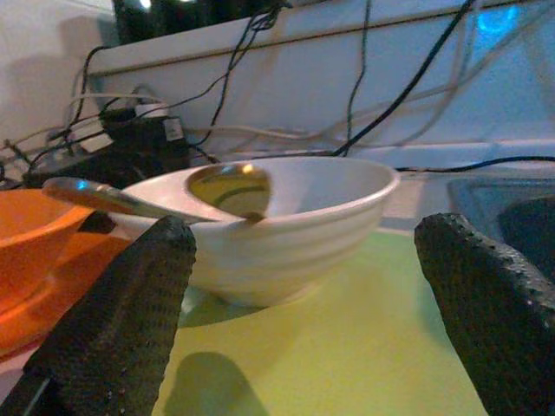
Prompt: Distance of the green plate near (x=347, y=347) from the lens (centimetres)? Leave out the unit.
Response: 15.4

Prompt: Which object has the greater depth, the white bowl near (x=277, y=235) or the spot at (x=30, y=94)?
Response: spot at (x=30, y=94)

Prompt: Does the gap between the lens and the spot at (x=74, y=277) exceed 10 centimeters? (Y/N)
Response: Y

